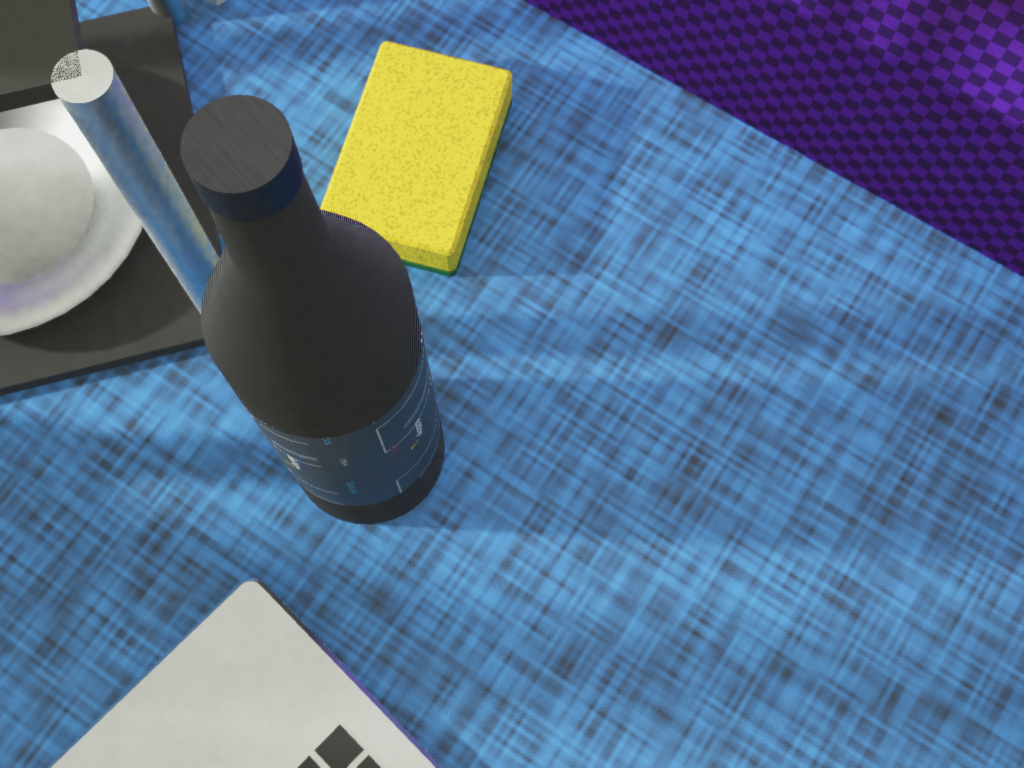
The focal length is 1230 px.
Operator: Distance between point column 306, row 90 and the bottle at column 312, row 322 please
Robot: about 32.2cm
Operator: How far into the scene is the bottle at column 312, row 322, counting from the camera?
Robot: about 39.7cm
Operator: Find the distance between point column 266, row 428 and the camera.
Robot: about 47.1cm
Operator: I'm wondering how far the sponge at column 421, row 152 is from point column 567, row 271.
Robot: about 9.8cm
